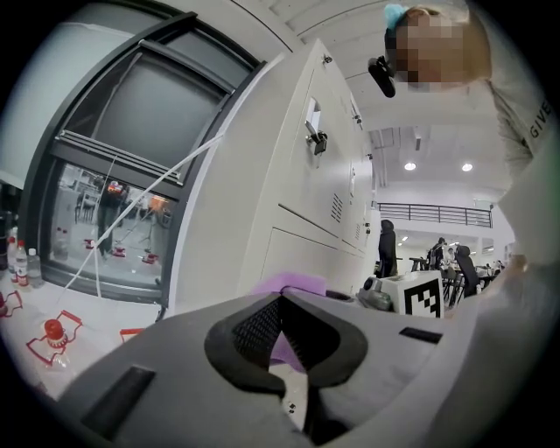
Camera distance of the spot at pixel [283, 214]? The camera is 18.2 centimeters from the spot at pixel [283, 214].
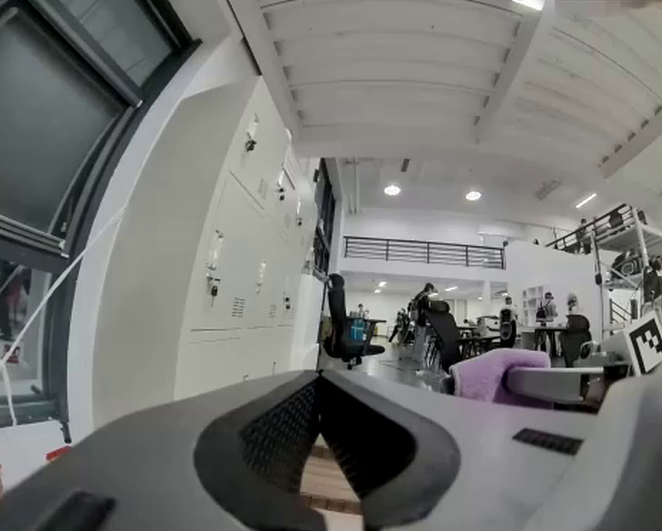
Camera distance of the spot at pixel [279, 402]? The camera is 7.6 centimeters from the spot at pixel [279, 402].
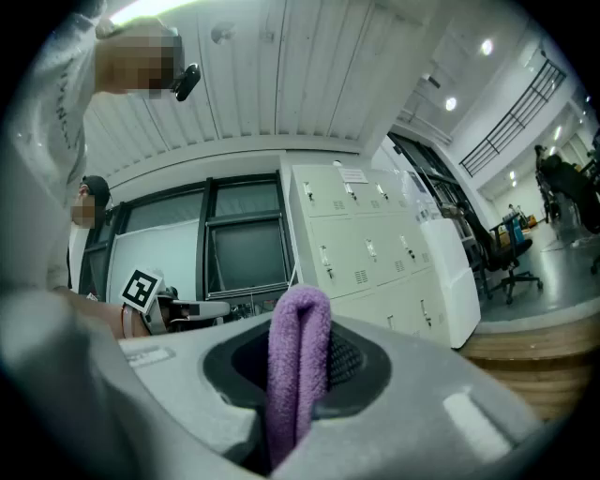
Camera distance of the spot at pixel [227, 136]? The camera is 147.0 centimeters from the spot at pixel [227, 136].
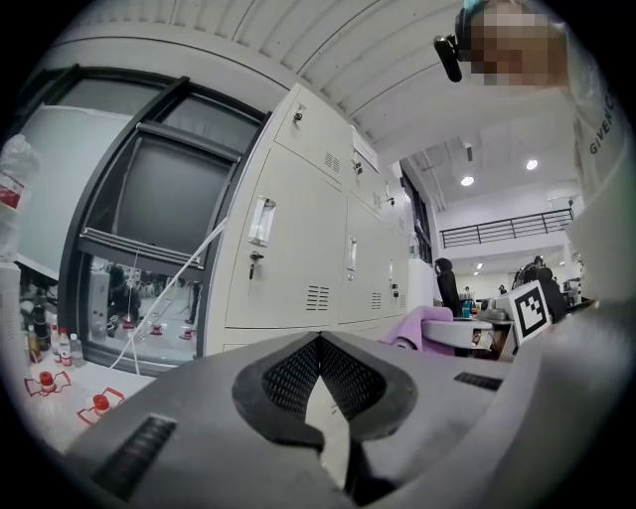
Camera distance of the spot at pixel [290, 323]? The camera is 31.7 centimeters from the spot at pixel [290, 323].
